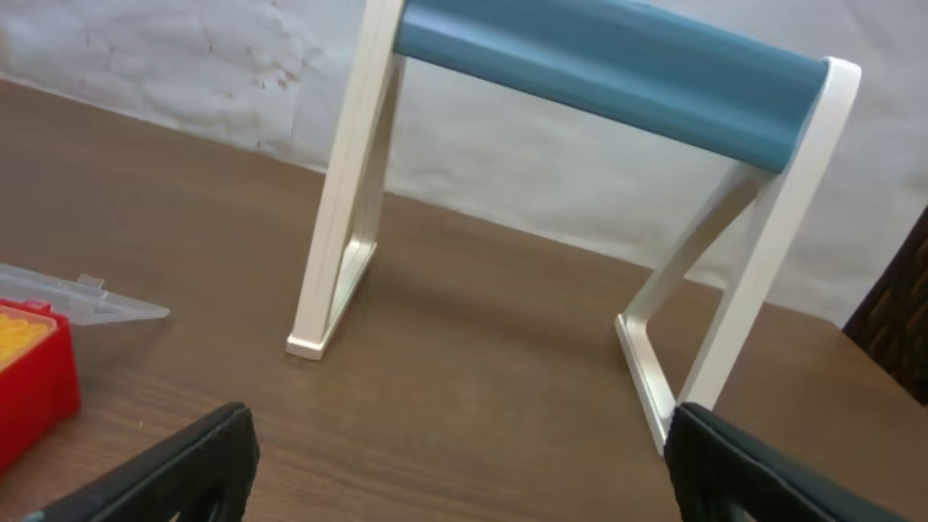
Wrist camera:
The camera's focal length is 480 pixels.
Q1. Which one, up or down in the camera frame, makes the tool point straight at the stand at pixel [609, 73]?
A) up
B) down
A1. A

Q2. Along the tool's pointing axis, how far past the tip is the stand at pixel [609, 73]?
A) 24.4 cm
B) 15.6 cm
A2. A

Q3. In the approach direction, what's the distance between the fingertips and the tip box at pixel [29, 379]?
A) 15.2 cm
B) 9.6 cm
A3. B

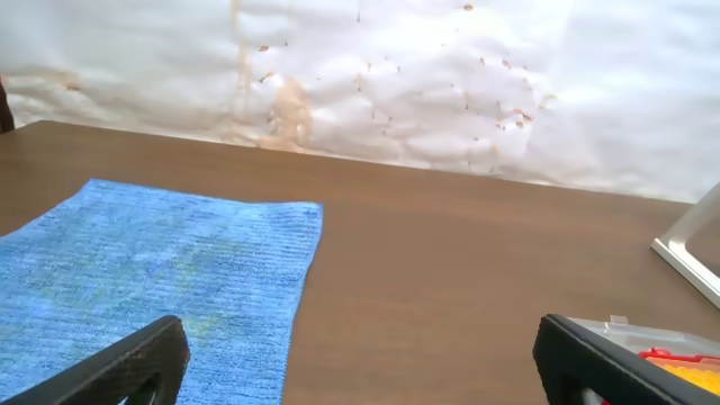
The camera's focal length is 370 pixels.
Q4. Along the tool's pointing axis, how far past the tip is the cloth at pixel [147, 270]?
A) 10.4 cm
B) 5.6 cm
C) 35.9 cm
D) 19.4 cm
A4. D

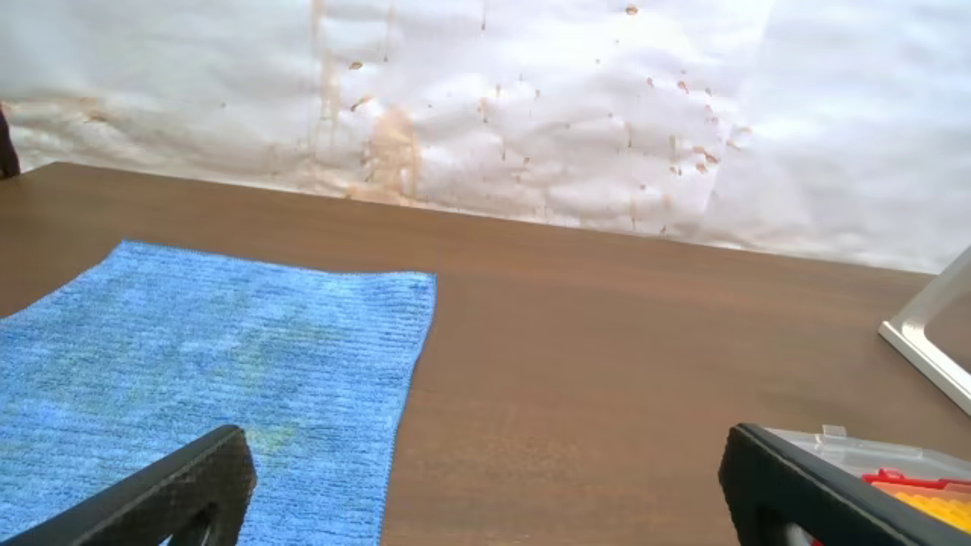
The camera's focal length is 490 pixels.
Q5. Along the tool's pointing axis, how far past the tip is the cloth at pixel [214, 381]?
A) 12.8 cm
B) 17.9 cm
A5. B

